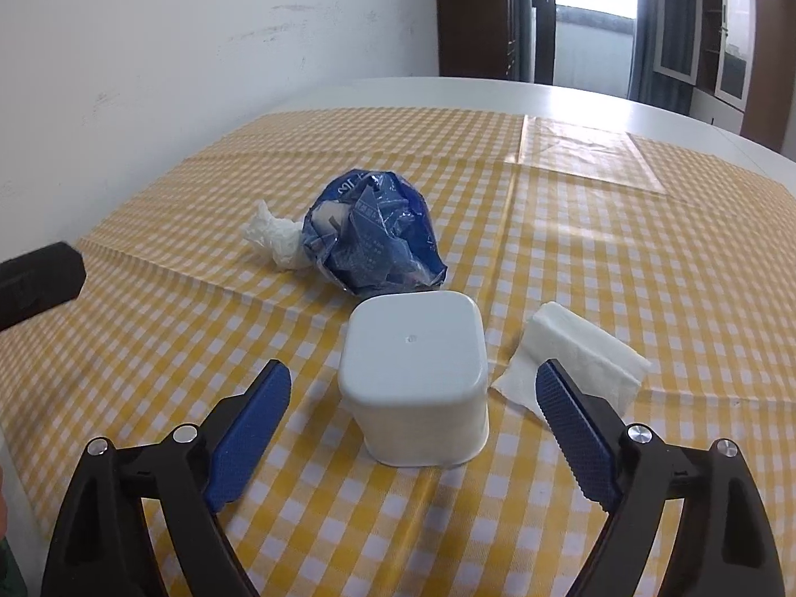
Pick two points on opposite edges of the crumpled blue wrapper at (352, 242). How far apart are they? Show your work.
Real size ≈ 9.0 cm
Opposite edges: (308, 256), (429, 218)
Size in pixels = √((429 - 308)² + (256 - 218)²) = 127 px
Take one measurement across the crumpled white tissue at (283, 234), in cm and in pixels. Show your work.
Real size ≈ 3.7 cm
Opposite edges: (269, 258), (293, 220)
Size in pixels = √((293 - 269)² + (258 - 220)²) = 45 px
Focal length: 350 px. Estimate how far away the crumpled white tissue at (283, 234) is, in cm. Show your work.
Distance from the camera = focal length · real size / size in pixels = 350 · 3.7 / 45 = 28.8 cm
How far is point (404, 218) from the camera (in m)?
0.22
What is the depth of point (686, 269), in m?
0.24
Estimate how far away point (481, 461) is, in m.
0.15
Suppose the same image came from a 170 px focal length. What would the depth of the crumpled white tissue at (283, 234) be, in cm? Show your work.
Distance from the camera = focal length · real size / size in pixels = 170 · 3.7 / 45 = 14.0 cm
